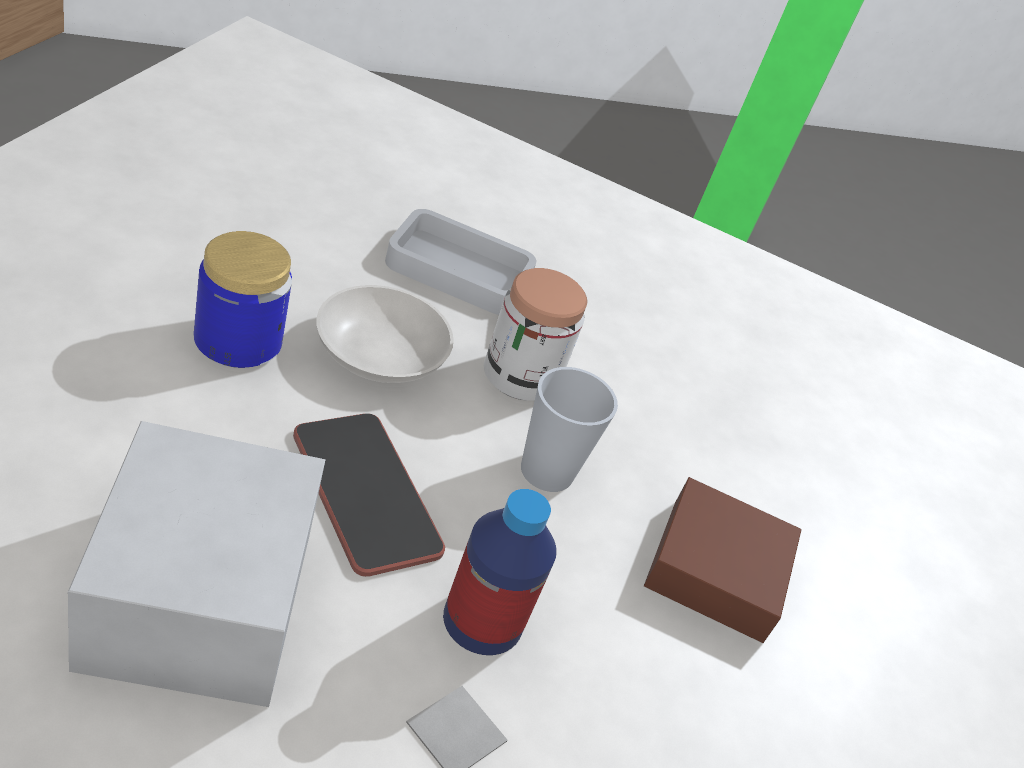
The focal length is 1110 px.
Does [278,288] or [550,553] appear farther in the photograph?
[278,288]

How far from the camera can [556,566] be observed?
878mm

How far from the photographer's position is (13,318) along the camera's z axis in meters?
0.92

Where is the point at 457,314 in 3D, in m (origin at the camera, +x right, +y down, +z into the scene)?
(-0.053, -0.067, 1.079)

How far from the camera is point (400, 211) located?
1181 millimetres

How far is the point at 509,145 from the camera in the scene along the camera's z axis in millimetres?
1342

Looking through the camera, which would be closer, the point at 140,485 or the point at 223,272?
the point at 140,485

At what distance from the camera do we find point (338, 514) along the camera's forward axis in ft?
2.79

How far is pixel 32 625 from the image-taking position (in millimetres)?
728

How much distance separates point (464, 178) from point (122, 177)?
37.0cm

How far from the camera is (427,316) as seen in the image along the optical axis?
1.03 meters

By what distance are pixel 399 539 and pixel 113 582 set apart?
0.779 ft

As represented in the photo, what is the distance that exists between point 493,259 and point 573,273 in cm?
8.9

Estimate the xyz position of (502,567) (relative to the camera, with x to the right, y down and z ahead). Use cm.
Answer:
(-0.6, 12.2, 74.0)

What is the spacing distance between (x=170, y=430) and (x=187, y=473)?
0.04 metres

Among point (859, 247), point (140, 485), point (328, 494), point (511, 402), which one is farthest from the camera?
point (859, 247)

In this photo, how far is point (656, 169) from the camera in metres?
3.38
